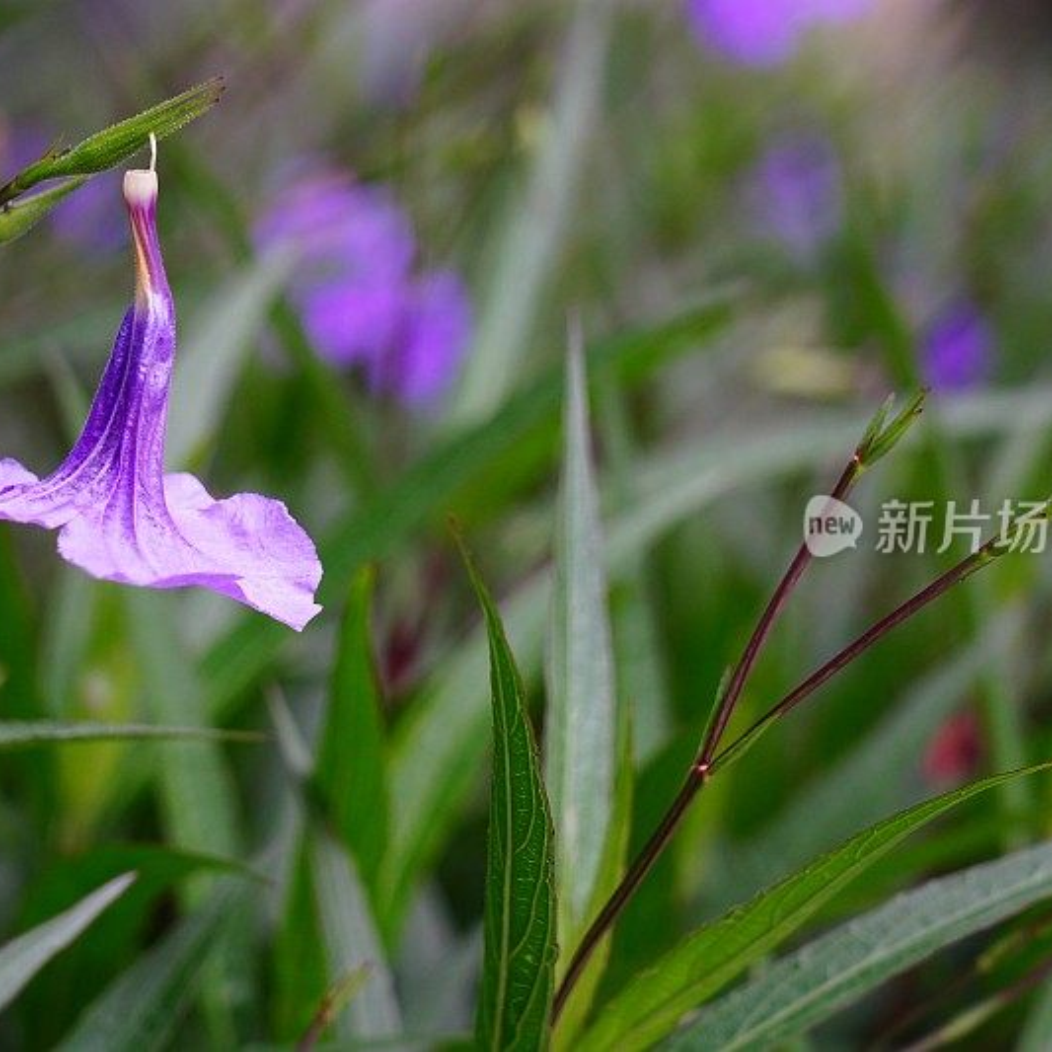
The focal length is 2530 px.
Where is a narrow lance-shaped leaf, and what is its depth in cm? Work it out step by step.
Position in the image: (581, 672)
Edges: (569, 950), (575, 328)
Apparent span = √((575 - 569)² + (950 - 328)²) = 622 px
Actual span ≈ 7.6 cm
Distance = focal length · actual span / apparent span = 2530 · 7.6 / 622 = 30.9 cm
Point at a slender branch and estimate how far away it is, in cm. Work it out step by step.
Position in the image: (697, 764)
Edges: (551, 1021), (859, 449)
Apparent span = √((859 - 551)² + (1021 - 449)²) = 650 px
Actual span ≈ 6.8 cm
Distance = focal length · actual span / apparent span = 2530 · 6.8 / 650 = 26.5 cm
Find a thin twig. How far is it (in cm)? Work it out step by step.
Position in the image: (749, 741)
Edges: (551, 1021), (993, 539)
Apparent span = √((993 - 551)² + (1021 - 539)²) = 654 px
Actual span ≈ 6.8 cm
Distance = focal length · actual span / apparent span = 2530 · 6.8 / 654 = 26.3 cm
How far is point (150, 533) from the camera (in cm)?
25.5
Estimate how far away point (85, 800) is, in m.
0.396
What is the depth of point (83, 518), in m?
0.254
